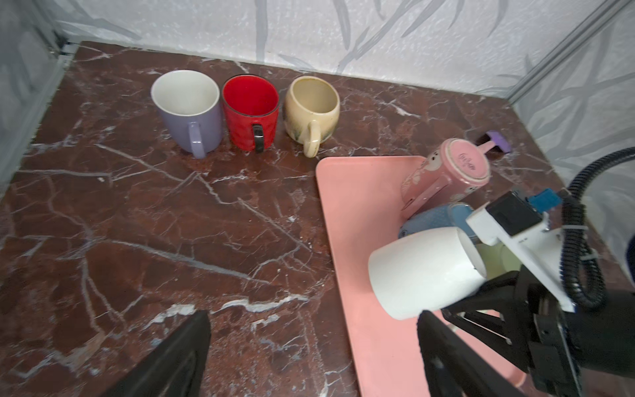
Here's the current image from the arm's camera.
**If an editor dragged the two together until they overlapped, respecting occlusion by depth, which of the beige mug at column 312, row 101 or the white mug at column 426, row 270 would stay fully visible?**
the white mug

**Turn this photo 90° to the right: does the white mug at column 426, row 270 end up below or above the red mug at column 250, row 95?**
below

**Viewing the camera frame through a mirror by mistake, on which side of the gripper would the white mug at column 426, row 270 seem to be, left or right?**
left

